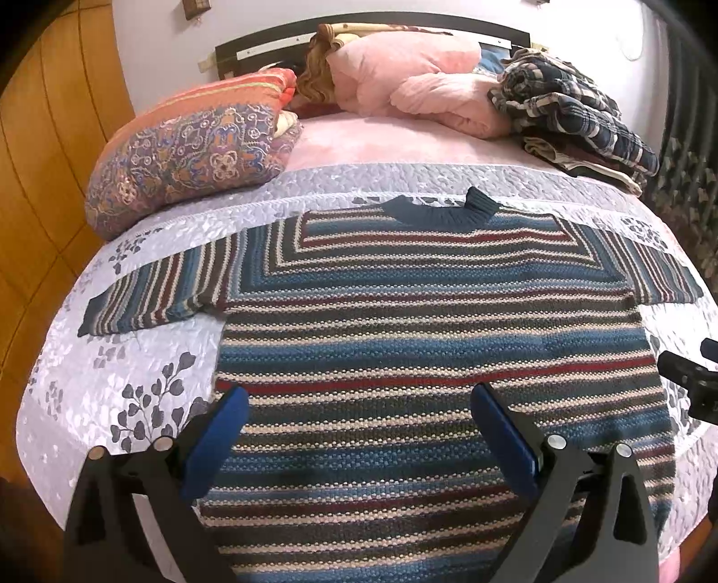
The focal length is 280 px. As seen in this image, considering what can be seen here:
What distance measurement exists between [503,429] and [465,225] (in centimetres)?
33.2

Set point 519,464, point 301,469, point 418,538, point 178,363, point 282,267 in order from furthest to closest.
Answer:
1. point 282,267
2. point 178,363
3. point 301,469
4. point 418,538
5. point 519,464

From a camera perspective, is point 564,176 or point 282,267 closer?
point 282,267

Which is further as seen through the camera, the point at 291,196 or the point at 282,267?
the point at 291,196

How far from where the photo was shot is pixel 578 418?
173 mm

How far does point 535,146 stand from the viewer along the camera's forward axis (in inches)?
23.33

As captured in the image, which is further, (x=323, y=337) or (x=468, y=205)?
(x=468, y=205)

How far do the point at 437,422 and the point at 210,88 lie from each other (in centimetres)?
78.8

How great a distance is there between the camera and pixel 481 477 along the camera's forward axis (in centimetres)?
16.1

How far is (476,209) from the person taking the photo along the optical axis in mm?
377

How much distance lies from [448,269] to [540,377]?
6.35 inches

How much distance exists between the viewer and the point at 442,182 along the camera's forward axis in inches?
19.12

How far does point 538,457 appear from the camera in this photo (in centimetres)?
5.8

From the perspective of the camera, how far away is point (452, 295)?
0.945 feet

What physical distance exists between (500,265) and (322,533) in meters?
0.34

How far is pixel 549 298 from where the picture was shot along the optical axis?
0.27 metres

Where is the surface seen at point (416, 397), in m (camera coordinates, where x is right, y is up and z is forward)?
(0.048, -0.087, 0.212)

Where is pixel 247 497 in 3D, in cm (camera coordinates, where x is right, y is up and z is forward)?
(-9.0, -16.4, 16.3)

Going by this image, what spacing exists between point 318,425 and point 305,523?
0.278 ft

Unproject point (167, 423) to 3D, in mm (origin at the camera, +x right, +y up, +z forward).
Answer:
(-198, -133, 211)

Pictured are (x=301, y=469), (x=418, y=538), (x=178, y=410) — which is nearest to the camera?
(x=418, y=538)

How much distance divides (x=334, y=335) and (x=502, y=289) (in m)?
0.20

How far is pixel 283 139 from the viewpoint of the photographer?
0.63 m
